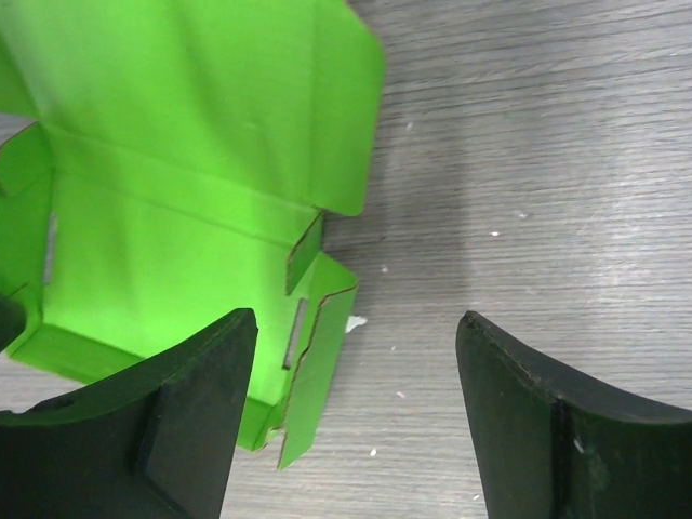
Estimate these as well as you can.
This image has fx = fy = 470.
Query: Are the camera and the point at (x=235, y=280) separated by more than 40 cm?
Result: no
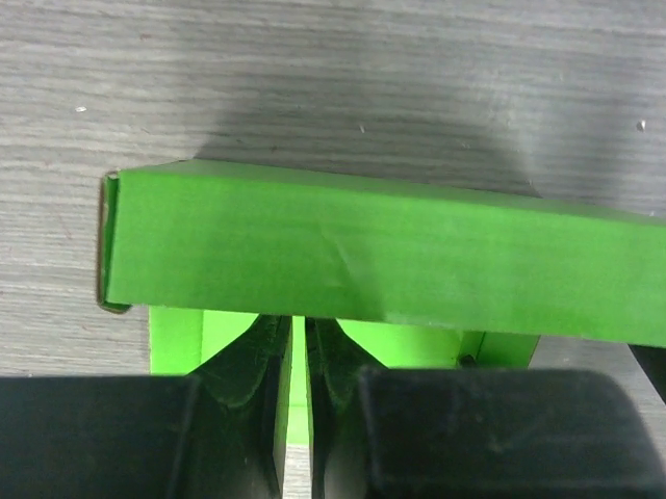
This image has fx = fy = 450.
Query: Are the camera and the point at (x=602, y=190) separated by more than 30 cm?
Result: no
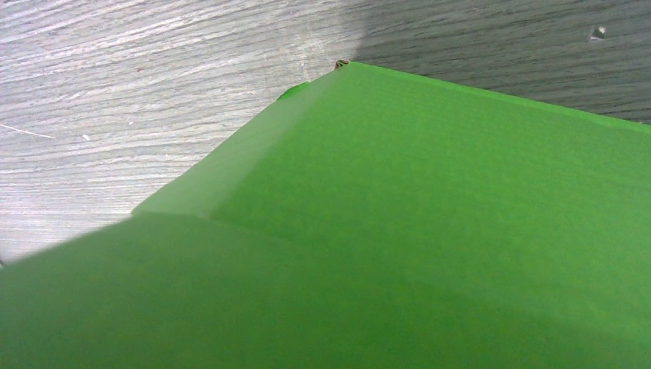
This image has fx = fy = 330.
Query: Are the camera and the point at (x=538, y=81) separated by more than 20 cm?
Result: no
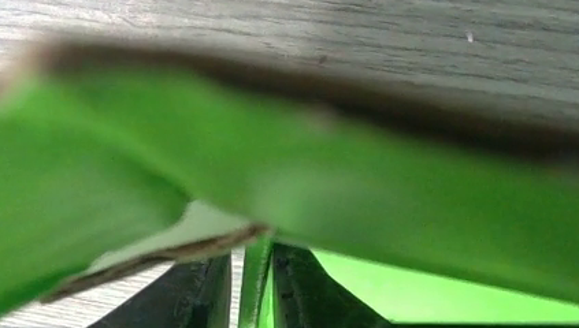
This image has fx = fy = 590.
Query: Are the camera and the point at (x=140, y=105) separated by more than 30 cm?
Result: no
